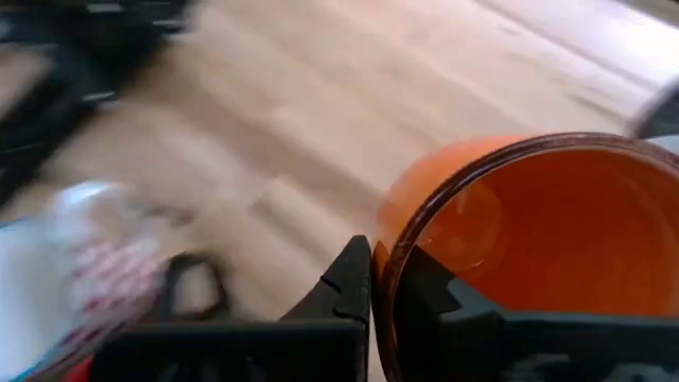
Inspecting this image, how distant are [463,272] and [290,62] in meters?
0.30

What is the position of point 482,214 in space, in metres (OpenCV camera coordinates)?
(0.056, 0.009, 0.142)

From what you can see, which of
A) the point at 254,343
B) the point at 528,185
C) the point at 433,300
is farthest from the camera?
the point at 528,185

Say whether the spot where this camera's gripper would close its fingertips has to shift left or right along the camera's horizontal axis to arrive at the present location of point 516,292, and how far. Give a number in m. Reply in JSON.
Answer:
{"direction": "right", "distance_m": 0.055}

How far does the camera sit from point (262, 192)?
33.4 centimetres

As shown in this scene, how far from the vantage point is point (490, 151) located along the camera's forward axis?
0.261ft

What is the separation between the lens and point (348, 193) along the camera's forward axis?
324 millimetres

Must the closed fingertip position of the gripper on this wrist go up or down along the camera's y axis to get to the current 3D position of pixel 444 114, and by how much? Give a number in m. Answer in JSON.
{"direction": "up", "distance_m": 0.094}

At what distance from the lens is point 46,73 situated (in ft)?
1.23

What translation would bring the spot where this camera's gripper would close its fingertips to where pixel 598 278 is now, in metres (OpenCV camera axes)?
(0.076, 0.011, 0.008)

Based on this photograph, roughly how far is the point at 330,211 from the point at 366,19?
0.21m

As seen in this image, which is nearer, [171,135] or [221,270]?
[221,270]

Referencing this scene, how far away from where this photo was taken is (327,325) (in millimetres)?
37

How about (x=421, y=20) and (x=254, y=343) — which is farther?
(x=421, y=20)

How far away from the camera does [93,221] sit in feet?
0.70

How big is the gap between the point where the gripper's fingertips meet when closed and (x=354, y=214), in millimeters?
209

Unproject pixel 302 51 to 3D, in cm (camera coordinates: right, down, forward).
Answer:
(-4.6, -15.0, 36.6)

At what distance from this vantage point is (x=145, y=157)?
0.36 m

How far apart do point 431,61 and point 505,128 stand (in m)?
0.10

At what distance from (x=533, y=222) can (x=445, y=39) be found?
27.5 cm

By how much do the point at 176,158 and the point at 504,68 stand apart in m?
0.34

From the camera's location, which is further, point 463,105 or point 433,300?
point 463,105

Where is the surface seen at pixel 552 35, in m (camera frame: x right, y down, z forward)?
(0.203, -0.155, 0.336)

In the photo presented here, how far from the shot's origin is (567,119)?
31.5cm

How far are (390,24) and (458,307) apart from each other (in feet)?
1.18

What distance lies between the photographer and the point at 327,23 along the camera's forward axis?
1.216ft

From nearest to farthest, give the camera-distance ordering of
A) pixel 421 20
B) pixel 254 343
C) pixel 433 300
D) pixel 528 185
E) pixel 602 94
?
pixel 254 343
pixel 433 300
pixel 528 185
pixel 602 94
pixel 421 20
